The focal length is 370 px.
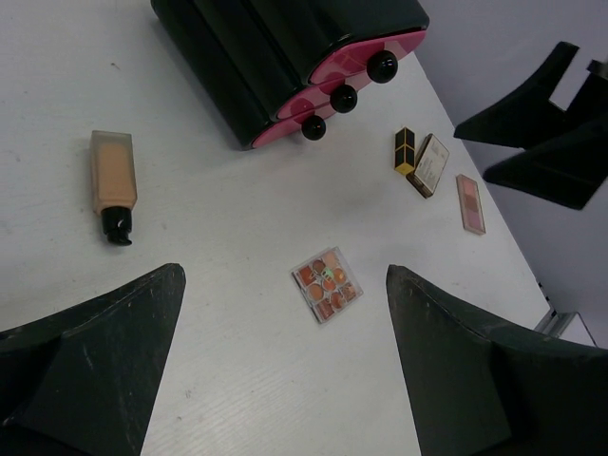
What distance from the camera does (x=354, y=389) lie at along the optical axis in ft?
1.326

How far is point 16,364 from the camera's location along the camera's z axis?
0.063 m

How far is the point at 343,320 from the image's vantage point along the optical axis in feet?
1.401

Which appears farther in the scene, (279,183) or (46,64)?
(279,183)

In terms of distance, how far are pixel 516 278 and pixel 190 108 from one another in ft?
1.991

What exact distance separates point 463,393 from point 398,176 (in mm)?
522

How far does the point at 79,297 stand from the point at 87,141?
145 millimetres

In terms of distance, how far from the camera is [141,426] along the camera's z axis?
11.2cm

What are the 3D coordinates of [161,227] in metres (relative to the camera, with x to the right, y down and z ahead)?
(-0.128, -0.004, 0.350)

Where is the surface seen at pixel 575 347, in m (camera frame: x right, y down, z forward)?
(0.051, 0.021, 0.068)

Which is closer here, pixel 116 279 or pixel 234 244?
pixel 116 279

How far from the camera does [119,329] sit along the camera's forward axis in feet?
0.323

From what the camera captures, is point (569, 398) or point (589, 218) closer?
point (569, 398)

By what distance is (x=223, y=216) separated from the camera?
39.0cm

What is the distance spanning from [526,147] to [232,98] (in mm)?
313

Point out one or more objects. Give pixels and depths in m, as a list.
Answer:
- tan compact (429, 164): 0.611 m

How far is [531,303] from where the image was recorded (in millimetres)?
657

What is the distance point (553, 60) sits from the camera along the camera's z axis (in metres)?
0.343
